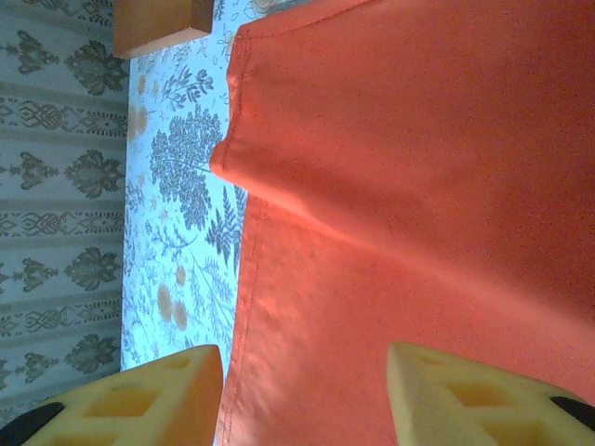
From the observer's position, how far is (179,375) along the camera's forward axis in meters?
0.073

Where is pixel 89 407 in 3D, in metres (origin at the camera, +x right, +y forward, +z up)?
(-0.037, 0.063, -0.032)

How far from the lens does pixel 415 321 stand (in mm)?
157

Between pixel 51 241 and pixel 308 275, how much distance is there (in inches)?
17.64

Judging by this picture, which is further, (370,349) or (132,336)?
(132,336)

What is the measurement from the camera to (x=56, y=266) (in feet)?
1.648

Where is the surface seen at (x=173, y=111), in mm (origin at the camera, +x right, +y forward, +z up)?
(-119, 339, 105)

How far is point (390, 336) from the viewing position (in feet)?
0.547

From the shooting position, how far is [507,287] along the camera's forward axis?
0.421 ft

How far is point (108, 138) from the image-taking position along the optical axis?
0.507m

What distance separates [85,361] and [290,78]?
567mm

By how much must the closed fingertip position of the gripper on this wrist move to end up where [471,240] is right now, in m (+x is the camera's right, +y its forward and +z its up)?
(0.064, 0.043, 0.029)

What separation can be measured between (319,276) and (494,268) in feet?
0.302

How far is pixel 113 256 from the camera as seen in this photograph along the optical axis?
21.67 inches

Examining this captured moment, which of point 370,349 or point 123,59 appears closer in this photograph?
point 370,349

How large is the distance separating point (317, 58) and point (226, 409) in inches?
10.31

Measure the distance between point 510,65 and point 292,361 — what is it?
0.187 m

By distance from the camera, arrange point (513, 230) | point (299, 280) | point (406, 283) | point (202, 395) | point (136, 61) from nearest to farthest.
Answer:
point (202, 395) < point (513, 230) < point (406, 283) < point (299, 280) < point (136, 61)

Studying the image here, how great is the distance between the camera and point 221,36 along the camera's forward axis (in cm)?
26.8

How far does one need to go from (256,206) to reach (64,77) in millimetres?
389

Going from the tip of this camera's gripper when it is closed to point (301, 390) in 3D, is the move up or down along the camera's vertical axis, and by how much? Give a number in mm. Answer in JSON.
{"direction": "down", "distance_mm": 65}

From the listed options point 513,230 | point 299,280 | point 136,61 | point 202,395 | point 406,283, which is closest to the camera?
point 202,395

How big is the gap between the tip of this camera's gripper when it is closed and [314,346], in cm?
11.7

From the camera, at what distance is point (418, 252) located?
0.154m

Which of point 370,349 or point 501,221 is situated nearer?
point 501,221

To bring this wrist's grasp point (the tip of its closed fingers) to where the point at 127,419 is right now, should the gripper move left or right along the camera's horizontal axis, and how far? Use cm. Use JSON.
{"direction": "left", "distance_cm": 3.0}

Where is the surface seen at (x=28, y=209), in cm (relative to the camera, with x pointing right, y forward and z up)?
(-35.3, 46.6, 1.7)
